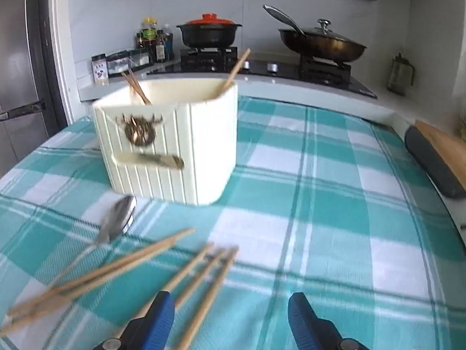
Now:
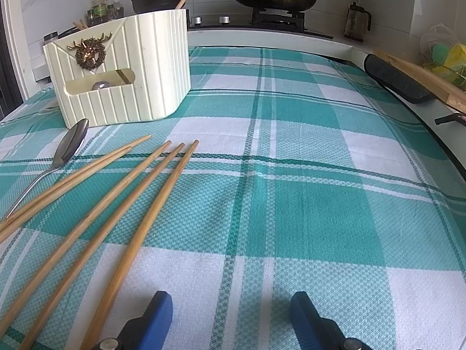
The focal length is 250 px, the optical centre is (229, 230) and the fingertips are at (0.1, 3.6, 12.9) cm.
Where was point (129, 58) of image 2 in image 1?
[179, 146]
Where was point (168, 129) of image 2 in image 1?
[212, 223]
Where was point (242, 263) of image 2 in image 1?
out of view
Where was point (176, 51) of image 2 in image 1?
[225, 137]
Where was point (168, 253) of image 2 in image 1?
out of view
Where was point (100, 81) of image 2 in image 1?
[149, 159]
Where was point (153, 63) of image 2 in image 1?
[201, 155]
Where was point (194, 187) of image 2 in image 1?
[232, 302]
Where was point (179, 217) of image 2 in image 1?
[217, 330]
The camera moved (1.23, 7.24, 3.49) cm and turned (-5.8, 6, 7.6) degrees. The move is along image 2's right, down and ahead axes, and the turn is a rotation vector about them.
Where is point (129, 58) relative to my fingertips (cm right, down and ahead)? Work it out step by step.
Match in image 1: (179, 146)
Lens distortion: too large to triangulate
Depth: about 19.2 cm
Right of the camera: about -10.1 cm
Down from the camera: about -17.2 cm
Offset = (right, down, depth) - fingertips = (-10.1, -17.2, 19.2) - (0.1, 3.6, 12.9) = (-10.2, -20.8, 6.3) cm
Between the fingers? no
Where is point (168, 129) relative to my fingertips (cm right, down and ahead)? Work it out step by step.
Match in image 1: (212, 223)
Lens distortion: too large to triangulate
Depth: about 23.9 cm
Right of the camera: about -6.3 cm
Down from the camera: about -10.4 cm
Offset = (right, down, depth) - fingertips = (-6.3, -10.4, 23.9) - (0.1, 3.6, 12.9) = (-6.4, -14.0, 11.0) cm
Between the fingers? no
